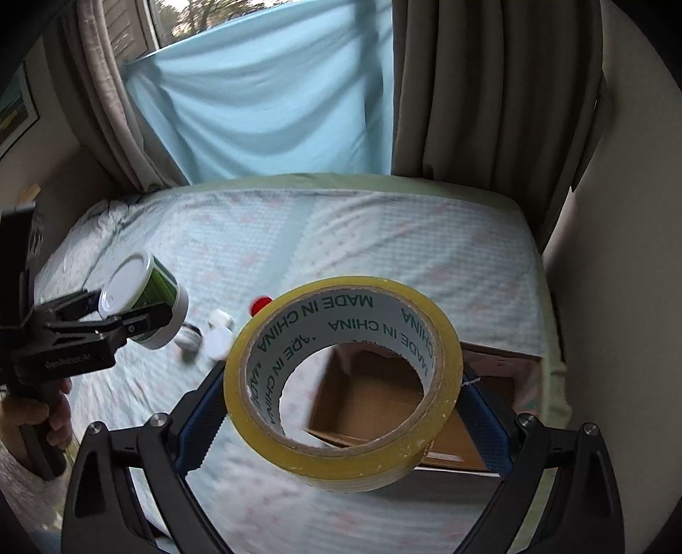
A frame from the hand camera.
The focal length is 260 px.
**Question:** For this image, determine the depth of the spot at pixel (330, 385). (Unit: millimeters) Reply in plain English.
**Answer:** It's about 355 mm away.

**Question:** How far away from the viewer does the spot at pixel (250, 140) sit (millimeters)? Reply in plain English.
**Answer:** The spot at pixel (250, 140) sits about 922 mm away.

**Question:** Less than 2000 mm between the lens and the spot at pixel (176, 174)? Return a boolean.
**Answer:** true

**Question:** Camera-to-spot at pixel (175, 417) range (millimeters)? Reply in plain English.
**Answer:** The camera is 70 mm from the spot at pixel (175, 417).

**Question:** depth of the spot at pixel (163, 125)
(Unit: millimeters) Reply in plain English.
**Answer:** Somewhere near 846 mm.

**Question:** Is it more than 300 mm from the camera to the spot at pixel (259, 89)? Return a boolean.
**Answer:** true

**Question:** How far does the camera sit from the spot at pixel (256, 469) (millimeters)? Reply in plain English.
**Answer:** Roughly 352 mm from the viewpoint.

